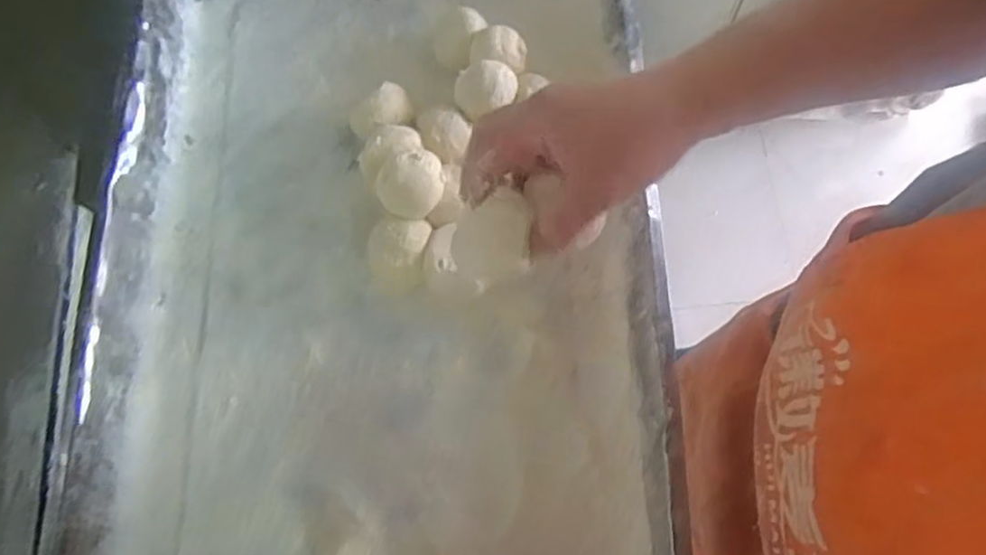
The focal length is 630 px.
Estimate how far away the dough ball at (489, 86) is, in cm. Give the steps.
Opposite edges: (453, 90), (518, 90)
Actual size ≈ 5.1 cm
Size in the image = 518 − 453 = 65 px
Depth = focal length × actual size / size in the image = 630 × 5.1 / 65 = 49.4 cm
